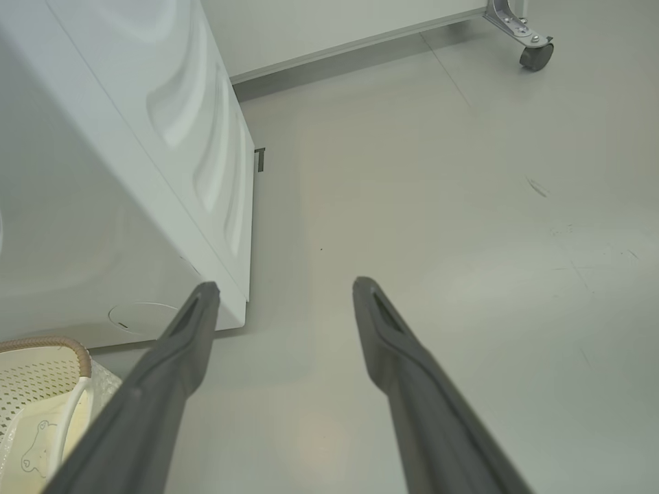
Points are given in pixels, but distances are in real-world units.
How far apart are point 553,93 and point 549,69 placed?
8.8 centimetres

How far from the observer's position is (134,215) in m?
0.266

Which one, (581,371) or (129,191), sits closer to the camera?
(129,191)

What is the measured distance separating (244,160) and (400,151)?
11.47 inches

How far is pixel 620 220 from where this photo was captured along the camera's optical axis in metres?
0.508

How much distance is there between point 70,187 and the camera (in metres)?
0.234

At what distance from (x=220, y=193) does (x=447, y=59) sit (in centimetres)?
66.5

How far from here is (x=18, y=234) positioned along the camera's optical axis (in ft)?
0.867

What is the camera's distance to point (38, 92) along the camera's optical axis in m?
0.178

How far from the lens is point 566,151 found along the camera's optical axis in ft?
1.957

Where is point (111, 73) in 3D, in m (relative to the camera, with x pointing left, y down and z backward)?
(0.166, -0.134, -0.239)

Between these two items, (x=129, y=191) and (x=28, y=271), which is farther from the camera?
(x=28, y=271)

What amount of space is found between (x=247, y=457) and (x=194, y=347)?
1.250 feet

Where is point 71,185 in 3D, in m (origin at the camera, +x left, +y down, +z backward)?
(0.194, -0.047, -0.233)

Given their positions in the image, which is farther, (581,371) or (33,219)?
(581,371)

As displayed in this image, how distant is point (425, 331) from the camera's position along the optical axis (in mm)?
448

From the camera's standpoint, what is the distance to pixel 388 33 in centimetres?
78.0

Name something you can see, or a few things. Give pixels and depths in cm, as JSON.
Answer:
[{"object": "washing machine", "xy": [123, 171], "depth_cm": 23.8}]
